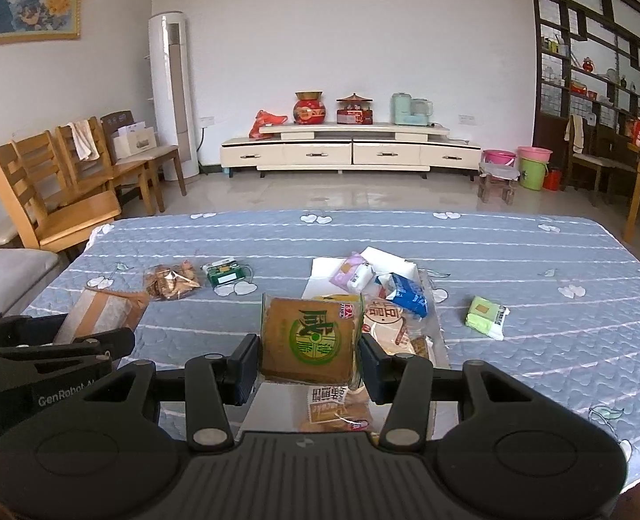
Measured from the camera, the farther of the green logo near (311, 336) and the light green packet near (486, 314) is the light green packet.
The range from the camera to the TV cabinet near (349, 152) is 262 centimetres.
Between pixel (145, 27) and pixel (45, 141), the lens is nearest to pixel (45, 141).
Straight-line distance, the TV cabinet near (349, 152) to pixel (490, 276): 231 centimetres.
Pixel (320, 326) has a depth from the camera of 13 centimetres.
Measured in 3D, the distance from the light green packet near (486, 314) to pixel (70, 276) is 75 centimetres.
